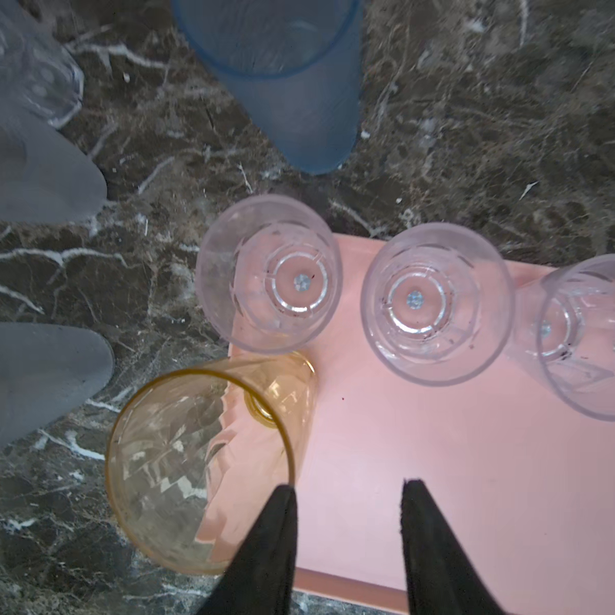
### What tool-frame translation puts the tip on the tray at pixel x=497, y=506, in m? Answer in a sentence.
The three-part move needed to put the fingertips on the tray at pixel x=497, y=506 is 0.120 meters right, 0.172 meters down and 0.116 meters forward.

